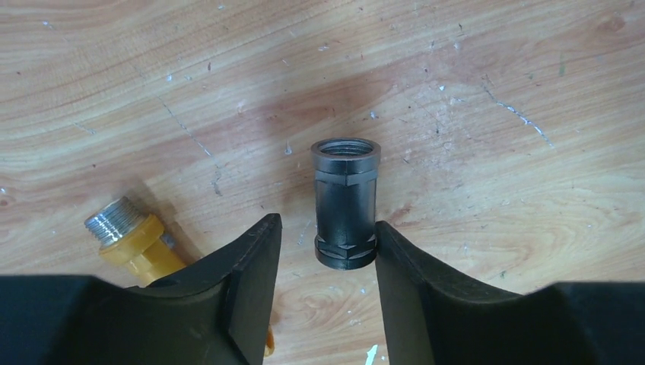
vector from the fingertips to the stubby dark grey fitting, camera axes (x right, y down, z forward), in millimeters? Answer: (7, -13, -31)
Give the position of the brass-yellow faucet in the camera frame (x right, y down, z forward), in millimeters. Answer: (-85, 20, 140)
